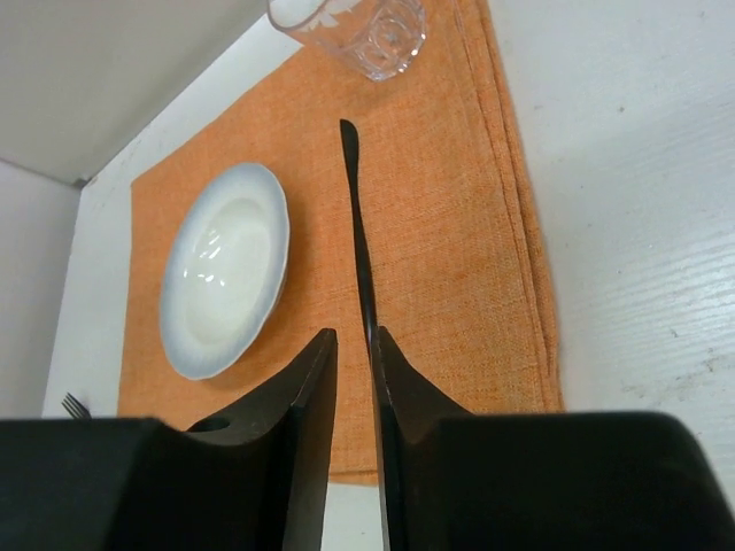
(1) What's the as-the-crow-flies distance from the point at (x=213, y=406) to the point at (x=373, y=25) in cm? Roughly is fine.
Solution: roughly 32 centimeters
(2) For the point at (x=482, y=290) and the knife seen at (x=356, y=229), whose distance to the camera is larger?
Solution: the knife seen at (x=356, y=229)
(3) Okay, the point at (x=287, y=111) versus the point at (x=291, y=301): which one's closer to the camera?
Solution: the point at (x=291, y=301)
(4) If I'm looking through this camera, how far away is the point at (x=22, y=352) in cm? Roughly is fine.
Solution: roughly 73 centimeters
